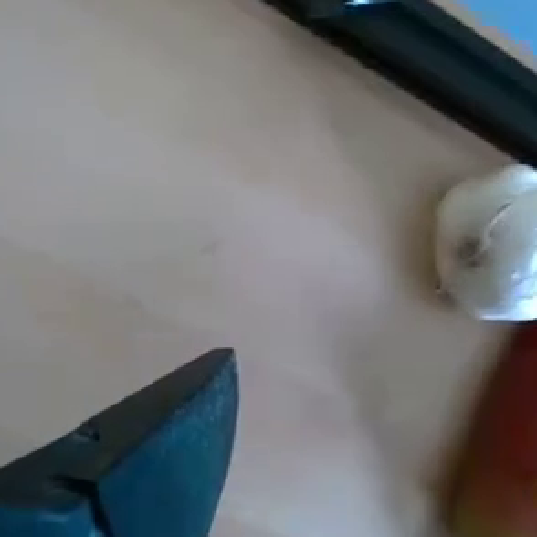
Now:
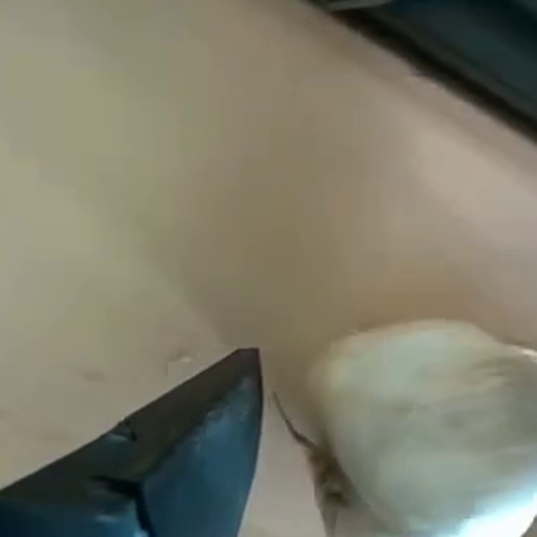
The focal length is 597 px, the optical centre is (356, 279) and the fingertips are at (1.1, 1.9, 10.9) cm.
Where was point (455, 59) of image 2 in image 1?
[385, 52]
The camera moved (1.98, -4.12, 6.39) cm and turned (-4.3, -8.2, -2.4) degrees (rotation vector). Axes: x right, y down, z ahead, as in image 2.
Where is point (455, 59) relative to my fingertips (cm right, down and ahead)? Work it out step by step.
In image 1: (385, 52)
Lens distortion: small
With the camera's turn undone = (385, 52) rotated by (4.3, 8.2, 2.4) degrees = (485, -3)
Parallax in y = -3 - 59 = -62 px
Pixels from centre = -3 - 279 = -282 px
Depth = (focal length * move down - pixels from centre * move ahead) / parallax = (597 * (-4.12) - (-282) * 6.39) / (-62) = (-2459.64 - (-1801.98)) / (-62) = -657.66 / (-62) = 10.6 cm
Right of the camera = (x - centre x) * depth / focal length = (455 - 356) * 10.6 / 597 = 1.8 cm
Down from the camera = (y - centre y) * depth / focal length = (59 - 279) * 10.6 / 597 = -3.9 cm
Offset = (right, down, depth) - fingertips = (1.8, -3.9, 10.6) - (1.1, 1.9, 10.9) = (0.7, -5.8, -0.3) cm
Between the fingers? no
